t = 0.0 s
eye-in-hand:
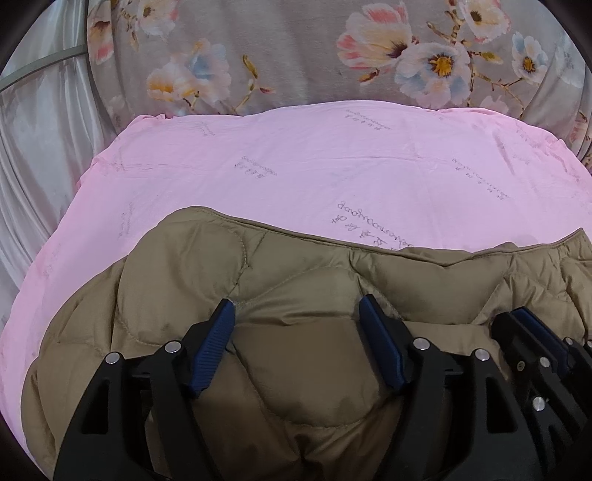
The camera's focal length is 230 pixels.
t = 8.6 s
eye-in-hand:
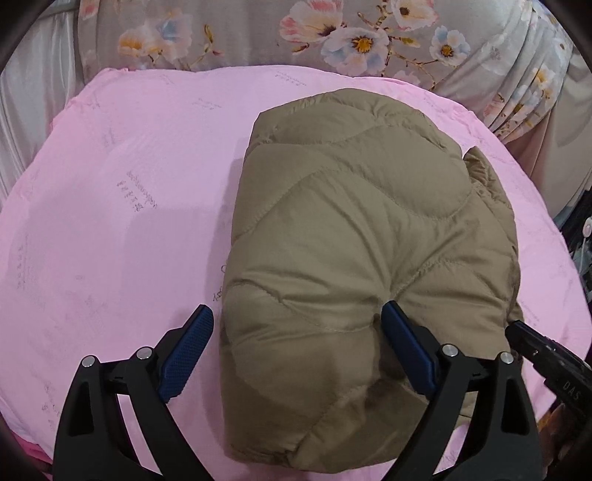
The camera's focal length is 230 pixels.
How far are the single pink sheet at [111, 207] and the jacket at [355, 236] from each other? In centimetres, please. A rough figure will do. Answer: 26cm
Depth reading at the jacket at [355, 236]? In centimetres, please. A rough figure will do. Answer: 12cm
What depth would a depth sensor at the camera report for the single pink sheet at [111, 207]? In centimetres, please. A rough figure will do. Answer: 20cm
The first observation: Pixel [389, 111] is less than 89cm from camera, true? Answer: yes
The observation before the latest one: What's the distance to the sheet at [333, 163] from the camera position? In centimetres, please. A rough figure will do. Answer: 31cm
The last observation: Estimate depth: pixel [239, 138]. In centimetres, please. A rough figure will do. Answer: 32cm
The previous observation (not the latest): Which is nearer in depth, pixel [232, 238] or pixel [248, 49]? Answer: pixel [232, 238]
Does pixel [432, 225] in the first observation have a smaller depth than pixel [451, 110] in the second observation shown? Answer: yes
